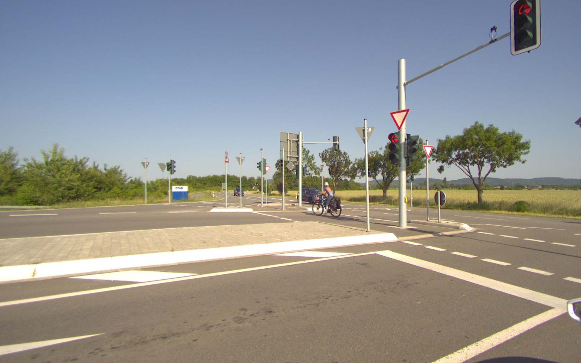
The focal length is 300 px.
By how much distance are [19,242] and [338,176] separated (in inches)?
2159

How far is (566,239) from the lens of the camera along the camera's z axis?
871cm

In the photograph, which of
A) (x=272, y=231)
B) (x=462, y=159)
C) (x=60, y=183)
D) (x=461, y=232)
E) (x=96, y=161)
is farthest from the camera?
(x=96, y=161)

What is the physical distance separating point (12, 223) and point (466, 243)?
13187 mm

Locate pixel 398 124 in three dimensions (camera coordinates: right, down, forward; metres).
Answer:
(3.95, -2.12, 11.07)

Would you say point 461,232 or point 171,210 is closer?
point 461,232

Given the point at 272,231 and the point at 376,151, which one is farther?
the point at 376,151

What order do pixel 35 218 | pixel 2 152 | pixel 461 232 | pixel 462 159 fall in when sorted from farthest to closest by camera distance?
pixel 462 159, pixel 2 152, pixel 35 218, pixel 461 232

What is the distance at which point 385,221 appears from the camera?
39.4 ft

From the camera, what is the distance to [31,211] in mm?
12170

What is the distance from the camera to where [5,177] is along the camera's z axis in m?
26.3

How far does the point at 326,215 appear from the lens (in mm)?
14627

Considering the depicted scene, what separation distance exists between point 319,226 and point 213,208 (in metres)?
9.21

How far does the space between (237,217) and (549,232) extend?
37.8 feet

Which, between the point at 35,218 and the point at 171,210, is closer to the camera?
the point at 35,218

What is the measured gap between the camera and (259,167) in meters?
22.2

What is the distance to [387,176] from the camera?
45464 millimetres

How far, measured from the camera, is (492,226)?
11304 millimetres

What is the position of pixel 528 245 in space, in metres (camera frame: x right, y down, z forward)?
(6.01, 1.52, 7.58)

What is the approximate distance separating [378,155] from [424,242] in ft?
134

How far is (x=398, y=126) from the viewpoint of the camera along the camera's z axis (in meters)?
11.1

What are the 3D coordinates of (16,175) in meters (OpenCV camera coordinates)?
(-28.61, -0.78, 30.82)

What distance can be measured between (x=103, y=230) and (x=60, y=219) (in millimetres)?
4346
